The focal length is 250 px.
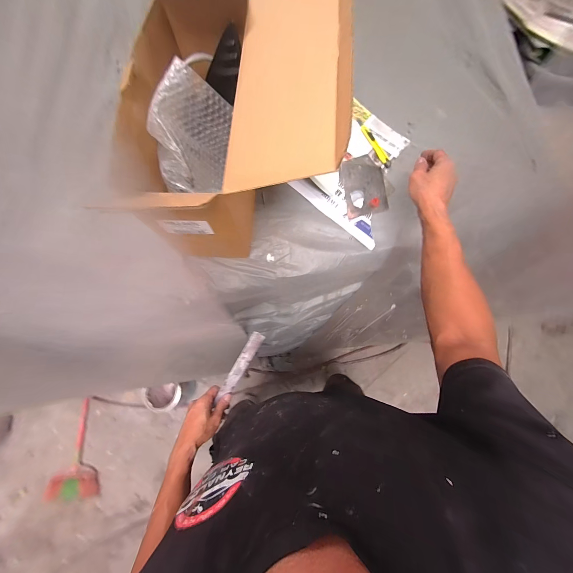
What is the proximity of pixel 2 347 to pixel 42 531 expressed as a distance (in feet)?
3.179

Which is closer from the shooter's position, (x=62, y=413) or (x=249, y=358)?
(x=249, y=358)

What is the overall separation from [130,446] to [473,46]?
2053 mm

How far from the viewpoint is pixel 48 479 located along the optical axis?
52.02 inches

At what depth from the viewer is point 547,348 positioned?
1440mm

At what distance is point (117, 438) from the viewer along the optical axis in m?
1.332

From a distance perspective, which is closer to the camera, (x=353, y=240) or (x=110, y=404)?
(x=353, y=240)

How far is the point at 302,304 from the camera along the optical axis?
68.7 centimetres

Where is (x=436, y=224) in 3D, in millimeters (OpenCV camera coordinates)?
(238, -98, 399)

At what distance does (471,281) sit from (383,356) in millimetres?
1126

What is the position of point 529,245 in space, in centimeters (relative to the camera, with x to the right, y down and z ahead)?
(144.3, -24.4, 148.5)

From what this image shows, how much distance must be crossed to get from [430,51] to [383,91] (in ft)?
0.434

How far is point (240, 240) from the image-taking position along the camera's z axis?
49.2 cm

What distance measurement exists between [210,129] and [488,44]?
74.2cm

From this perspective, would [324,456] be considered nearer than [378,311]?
Yes

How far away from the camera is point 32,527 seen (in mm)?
1252

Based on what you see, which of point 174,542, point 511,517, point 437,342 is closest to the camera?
point 511,517

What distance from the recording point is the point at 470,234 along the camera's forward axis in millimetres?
706

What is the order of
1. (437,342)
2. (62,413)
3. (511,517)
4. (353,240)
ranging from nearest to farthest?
1. (511,517)
2. (437,342)
3. (353,240)
4. (62,413)

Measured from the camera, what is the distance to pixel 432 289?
15.33 inches

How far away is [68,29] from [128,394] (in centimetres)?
143.5

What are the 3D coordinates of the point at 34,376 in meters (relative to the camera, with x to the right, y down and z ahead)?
(-1.254, 0.446, 1.246)

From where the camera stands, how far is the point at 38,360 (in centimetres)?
119.8
